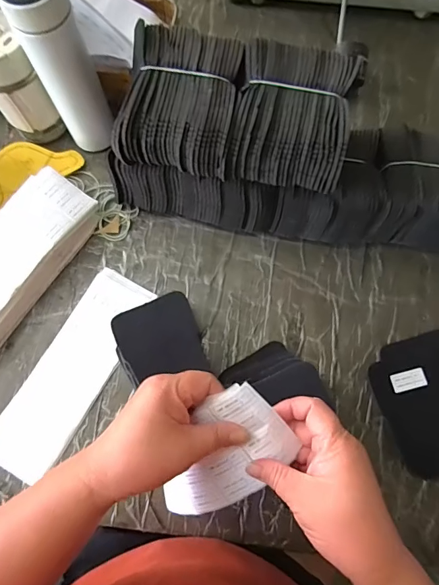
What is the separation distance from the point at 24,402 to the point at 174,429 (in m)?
0.294

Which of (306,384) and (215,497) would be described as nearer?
(215,497)

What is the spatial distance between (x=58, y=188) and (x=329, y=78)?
1.152 ft

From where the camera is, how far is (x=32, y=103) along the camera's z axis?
0.510 metres

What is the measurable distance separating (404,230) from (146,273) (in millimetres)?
334

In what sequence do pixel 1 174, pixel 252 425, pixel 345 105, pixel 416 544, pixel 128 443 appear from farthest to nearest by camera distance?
pixel 1 174, pixel 416 544, pixel 345 105, pixel 252 425, pixel 128 443

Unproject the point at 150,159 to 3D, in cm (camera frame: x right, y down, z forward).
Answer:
(-7.5, -14.4, 43.6)

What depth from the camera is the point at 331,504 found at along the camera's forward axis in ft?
0.911

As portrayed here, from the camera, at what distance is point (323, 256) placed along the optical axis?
21.43 inches

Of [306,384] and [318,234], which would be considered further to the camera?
[318,234]

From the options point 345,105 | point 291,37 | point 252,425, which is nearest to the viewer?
point 252,425

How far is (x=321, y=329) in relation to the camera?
0.519 metres

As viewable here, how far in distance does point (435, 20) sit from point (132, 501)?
807 mm

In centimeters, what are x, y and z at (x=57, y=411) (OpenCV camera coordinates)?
(-20.0, 14.6, 49.5)

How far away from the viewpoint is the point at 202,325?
0.524 metres

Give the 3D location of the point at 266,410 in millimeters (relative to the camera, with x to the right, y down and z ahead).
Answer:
(37, 93, 318)

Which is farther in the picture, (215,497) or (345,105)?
(345,105)

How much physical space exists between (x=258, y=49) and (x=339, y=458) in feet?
1.302

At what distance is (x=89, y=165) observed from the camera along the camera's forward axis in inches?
22.91

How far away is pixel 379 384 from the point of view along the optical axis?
47.6 centimetres

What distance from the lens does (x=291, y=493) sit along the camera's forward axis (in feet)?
0.978

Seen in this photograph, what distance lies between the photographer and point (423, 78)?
60.9 centimetres

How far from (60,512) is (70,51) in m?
0.435
